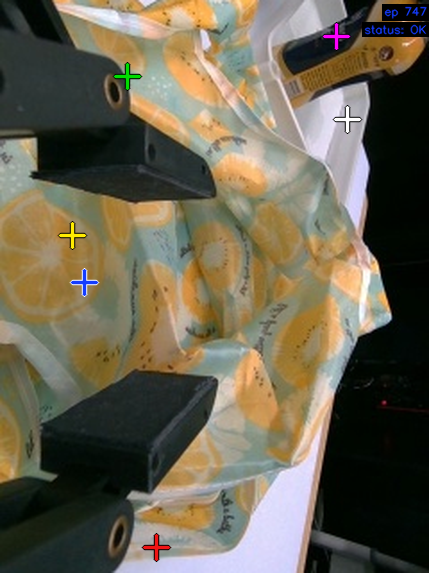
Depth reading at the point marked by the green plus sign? 17.9 cm
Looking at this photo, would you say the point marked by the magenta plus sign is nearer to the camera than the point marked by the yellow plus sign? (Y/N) N
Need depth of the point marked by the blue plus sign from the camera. 15.5 cm
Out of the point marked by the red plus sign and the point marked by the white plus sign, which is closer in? The point marked by the red plus sign
